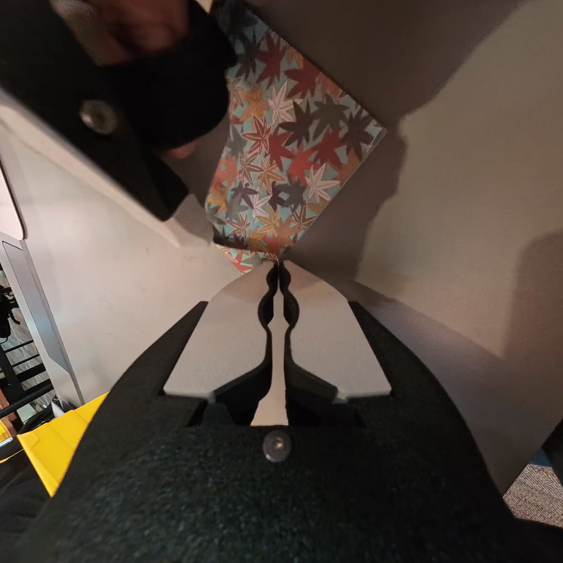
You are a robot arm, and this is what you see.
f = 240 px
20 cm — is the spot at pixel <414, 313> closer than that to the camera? yes
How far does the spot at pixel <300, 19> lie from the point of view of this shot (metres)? 0.102 m
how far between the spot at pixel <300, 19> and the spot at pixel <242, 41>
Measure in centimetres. 2.9 cm
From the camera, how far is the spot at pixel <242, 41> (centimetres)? 11.3 cm
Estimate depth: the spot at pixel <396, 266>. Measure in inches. 4.5 in
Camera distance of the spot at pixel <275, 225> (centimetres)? 13.8 cm
